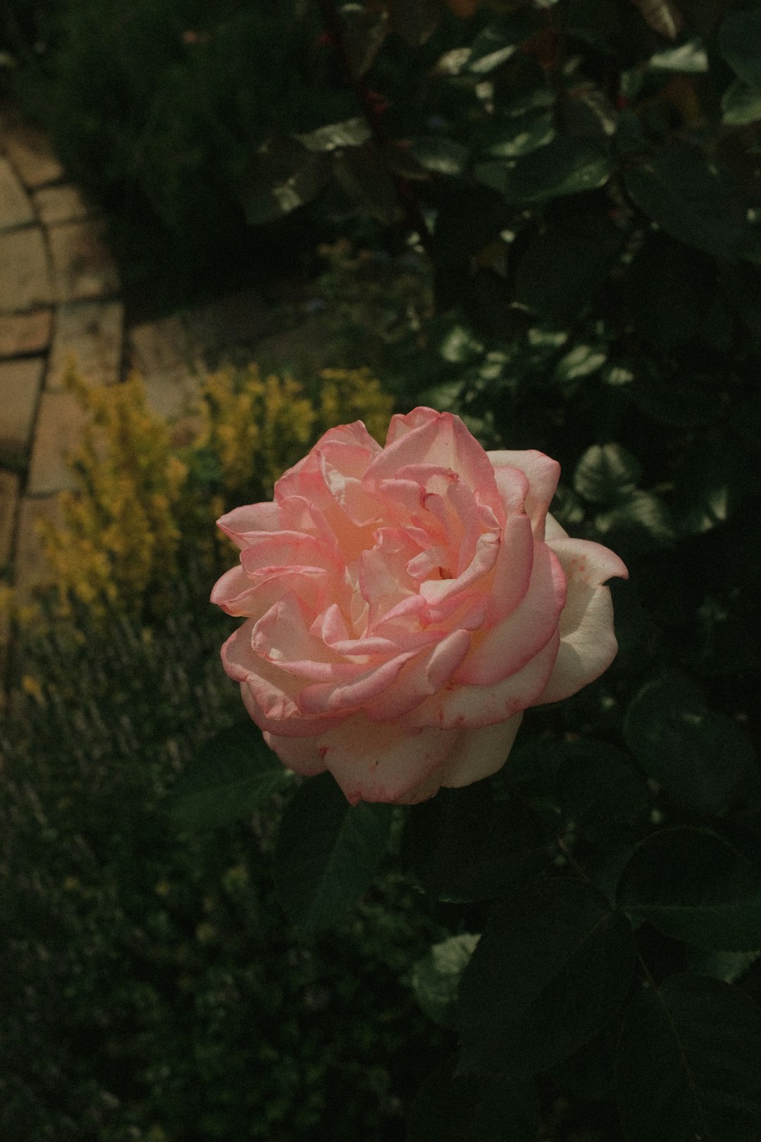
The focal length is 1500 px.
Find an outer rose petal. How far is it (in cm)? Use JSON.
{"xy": [373, 760], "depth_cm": 37.6}
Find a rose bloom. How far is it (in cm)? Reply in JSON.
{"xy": [410, 607], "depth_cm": 36.6}
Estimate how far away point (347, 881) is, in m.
0.428
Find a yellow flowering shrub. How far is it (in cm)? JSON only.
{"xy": [182, 482], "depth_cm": 121.7}
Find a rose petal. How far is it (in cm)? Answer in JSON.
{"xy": [583, 618], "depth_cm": 38.5}
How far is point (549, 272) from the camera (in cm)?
53.6
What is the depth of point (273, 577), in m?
0.389
